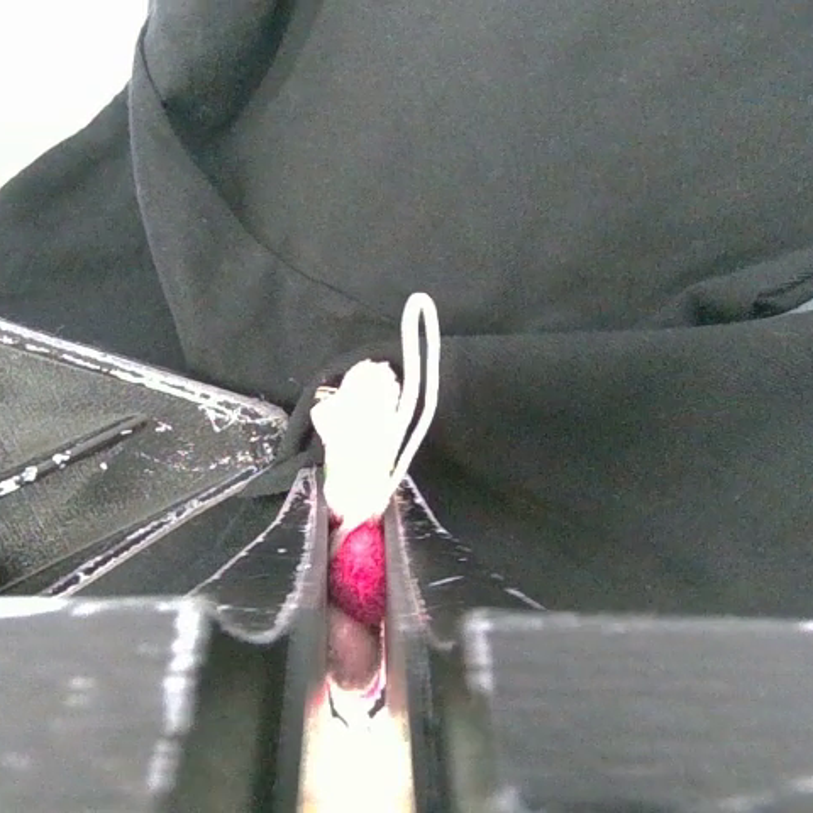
**State the lateral offset of the garment at (615, 185) with respect to the gripper tips. In meters, please. Tell me briefly.**
About 0.060 m to the right.

**Distance the end effector must still advance to come level with the garment at (615, 185)? In meters, please. Tell me briefly.**
Estimated 0.057 m.

